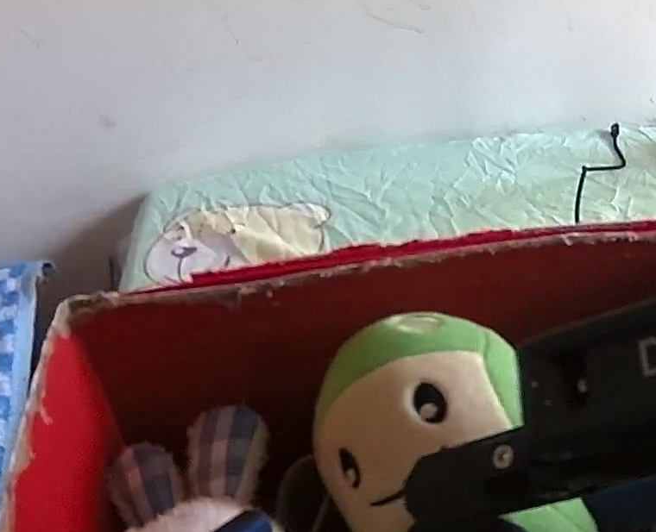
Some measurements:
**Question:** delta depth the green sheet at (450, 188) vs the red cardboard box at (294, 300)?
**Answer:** 318 mm

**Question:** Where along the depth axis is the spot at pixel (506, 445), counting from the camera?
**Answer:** 120 mm

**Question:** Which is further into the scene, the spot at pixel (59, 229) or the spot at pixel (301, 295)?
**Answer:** the spot at pixel (59, 229)

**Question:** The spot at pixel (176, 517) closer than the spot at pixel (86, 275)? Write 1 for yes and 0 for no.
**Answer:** 1

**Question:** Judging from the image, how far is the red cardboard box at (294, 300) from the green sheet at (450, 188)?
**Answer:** 347 mm

